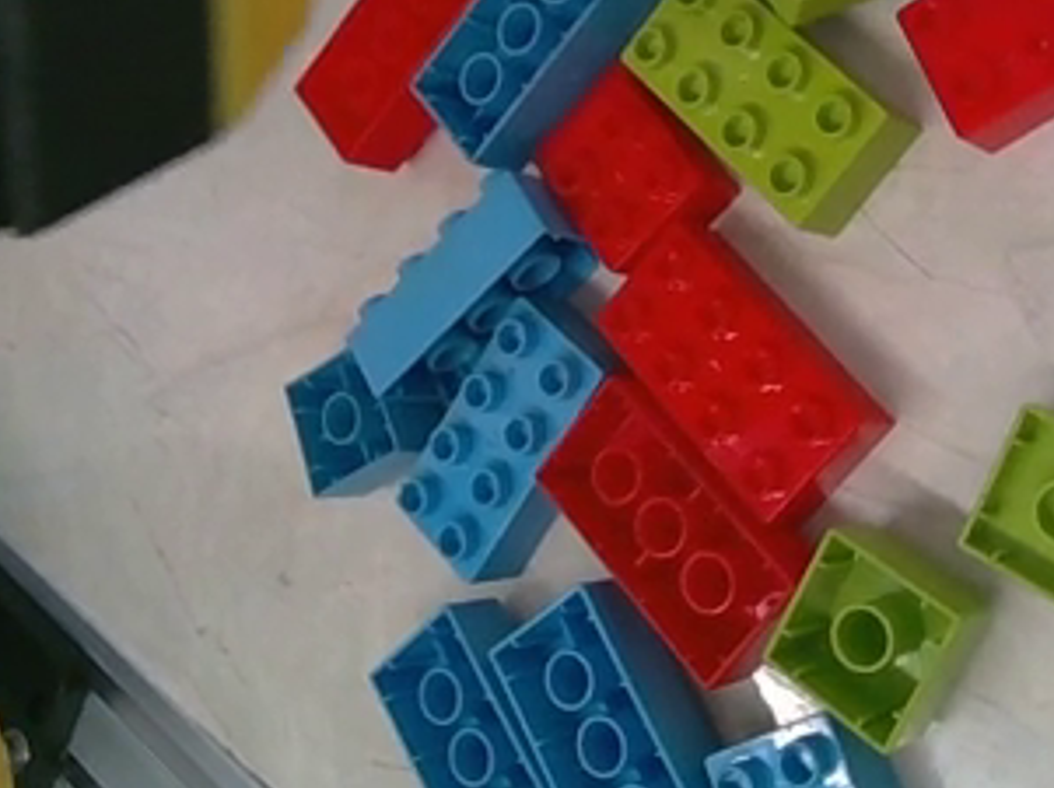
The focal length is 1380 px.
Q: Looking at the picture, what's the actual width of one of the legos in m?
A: 0.036 m
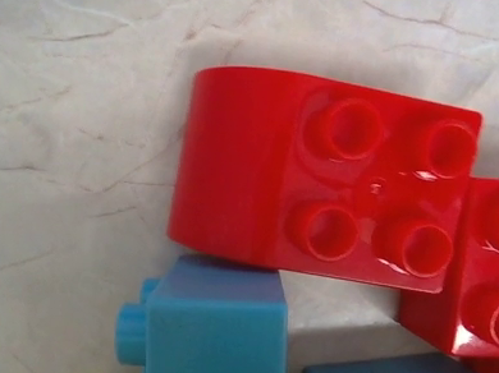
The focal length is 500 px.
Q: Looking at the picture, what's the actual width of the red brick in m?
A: 0.031 m
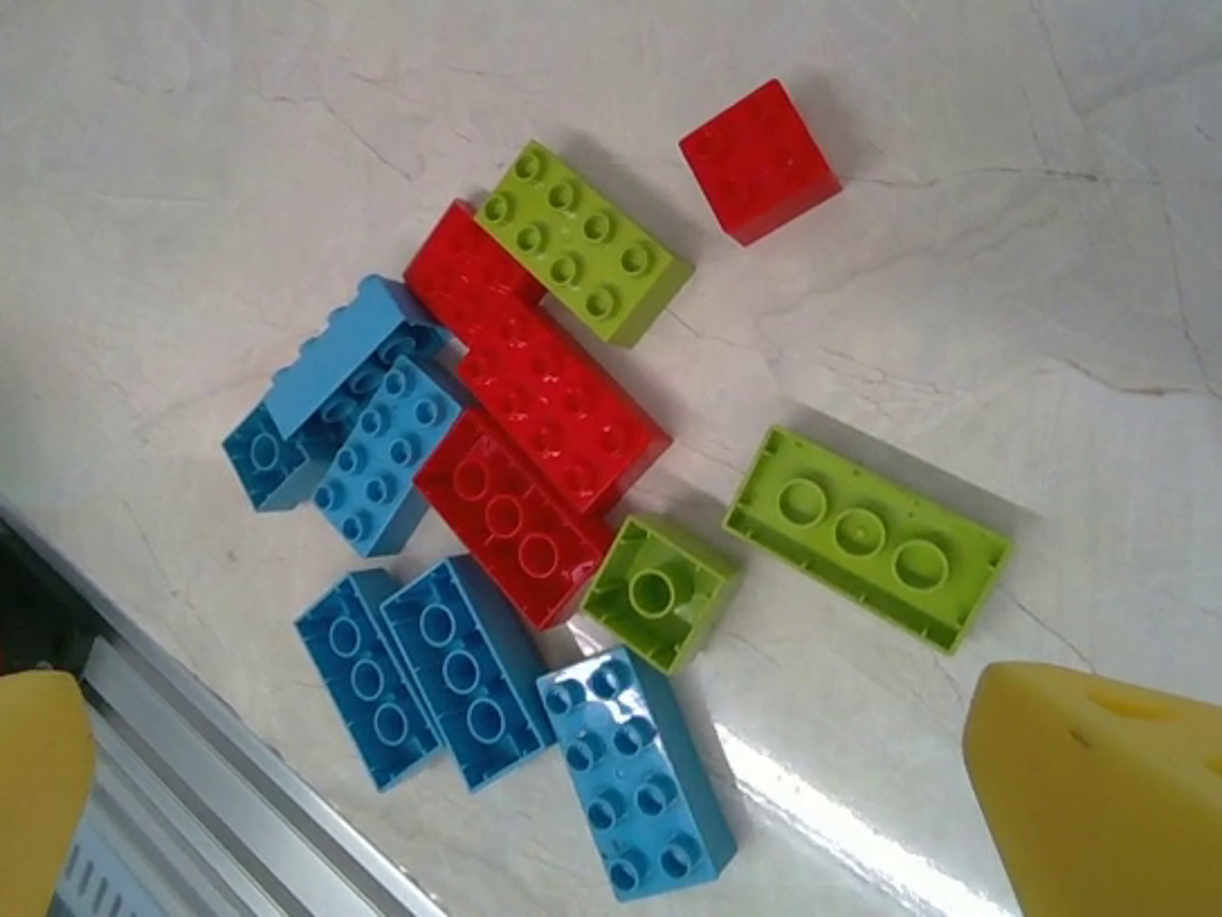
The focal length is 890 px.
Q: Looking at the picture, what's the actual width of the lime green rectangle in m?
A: 0.031 m
